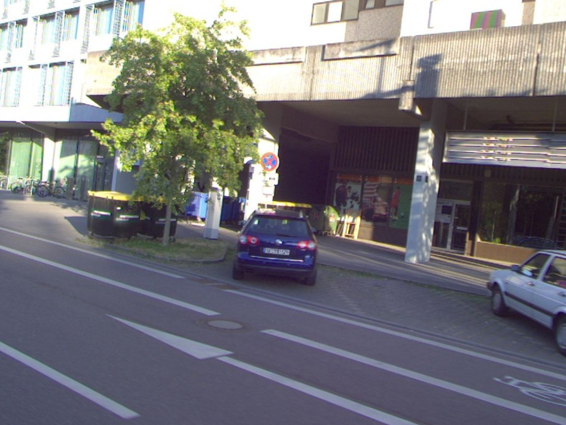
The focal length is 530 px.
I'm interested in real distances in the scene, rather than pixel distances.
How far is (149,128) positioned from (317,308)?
22.4ft

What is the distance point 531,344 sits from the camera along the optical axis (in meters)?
7.93

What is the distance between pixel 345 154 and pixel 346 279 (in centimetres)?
1318

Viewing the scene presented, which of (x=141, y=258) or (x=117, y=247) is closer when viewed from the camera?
(x=141, y=258)

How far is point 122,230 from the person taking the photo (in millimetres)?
14527

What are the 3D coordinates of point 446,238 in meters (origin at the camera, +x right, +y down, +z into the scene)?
(7.97, 1.22, 25.27)

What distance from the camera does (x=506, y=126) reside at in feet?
62.2

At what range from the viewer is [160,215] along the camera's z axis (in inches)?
609

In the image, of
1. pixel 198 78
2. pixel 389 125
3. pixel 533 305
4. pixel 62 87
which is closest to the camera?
pixel 533 305

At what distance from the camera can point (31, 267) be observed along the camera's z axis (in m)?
9.68

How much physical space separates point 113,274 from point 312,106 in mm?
13040

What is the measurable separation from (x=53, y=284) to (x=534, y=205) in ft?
84.5

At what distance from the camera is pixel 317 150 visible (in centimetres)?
3091

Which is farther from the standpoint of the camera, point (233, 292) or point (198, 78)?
point (198, 78)

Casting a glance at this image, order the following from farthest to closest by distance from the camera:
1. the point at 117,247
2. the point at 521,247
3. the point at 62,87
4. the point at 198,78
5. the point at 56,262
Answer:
1. the point at 62,87
2. the point at 521,247
3. the point at 117,247
4. the point at 198,78
5. the point at 56,262

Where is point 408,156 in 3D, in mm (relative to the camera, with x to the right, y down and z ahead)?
(5597, -2384, 23126)

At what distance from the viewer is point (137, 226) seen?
14.9 metres

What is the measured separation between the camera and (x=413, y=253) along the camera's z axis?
16.8 metres

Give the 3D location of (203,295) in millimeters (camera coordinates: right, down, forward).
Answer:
(-1344, 1355, 9098)

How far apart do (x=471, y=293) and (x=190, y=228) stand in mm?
12360

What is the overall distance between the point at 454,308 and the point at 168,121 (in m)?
7.88

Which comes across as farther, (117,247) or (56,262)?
(117,247)

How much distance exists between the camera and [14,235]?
14.6 metres
